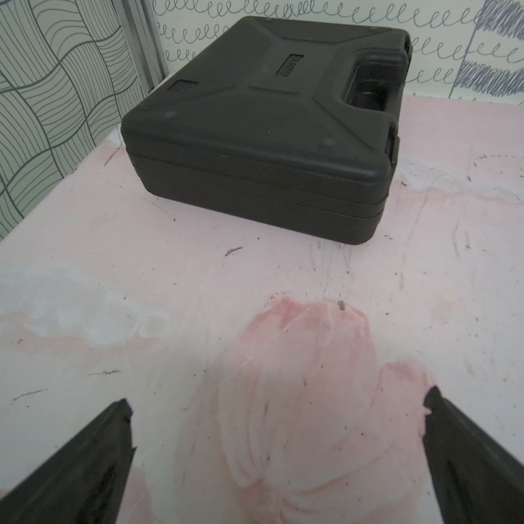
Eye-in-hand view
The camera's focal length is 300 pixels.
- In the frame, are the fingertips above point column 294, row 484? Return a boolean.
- True.
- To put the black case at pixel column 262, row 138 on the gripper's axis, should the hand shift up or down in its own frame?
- Go up.
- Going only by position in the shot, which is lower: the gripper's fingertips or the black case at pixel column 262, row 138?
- The gripper's fingertips are lower in the shot.
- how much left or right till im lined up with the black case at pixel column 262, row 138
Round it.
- 1 cm left, more or less.
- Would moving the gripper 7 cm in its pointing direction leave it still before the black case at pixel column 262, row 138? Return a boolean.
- True
